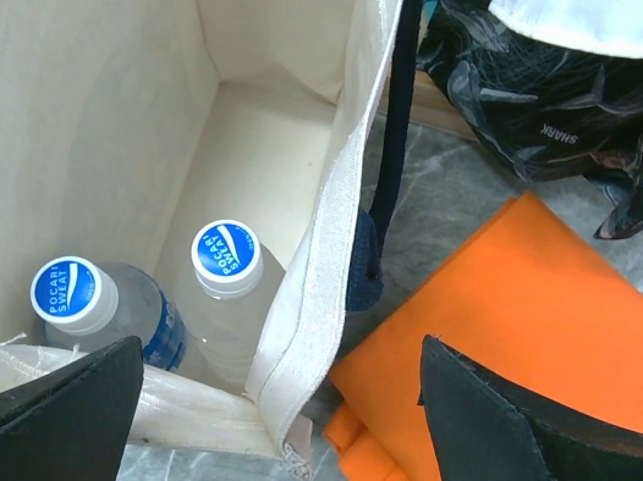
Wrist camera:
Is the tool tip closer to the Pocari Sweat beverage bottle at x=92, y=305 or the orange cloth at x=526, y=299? the Pocari Sweat beverage bottle
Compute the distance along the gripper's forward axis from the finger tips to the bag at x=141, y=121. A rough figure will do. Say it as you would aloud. two hundred twenty-one millimetres
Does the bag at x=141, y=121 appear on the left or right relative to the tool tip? left
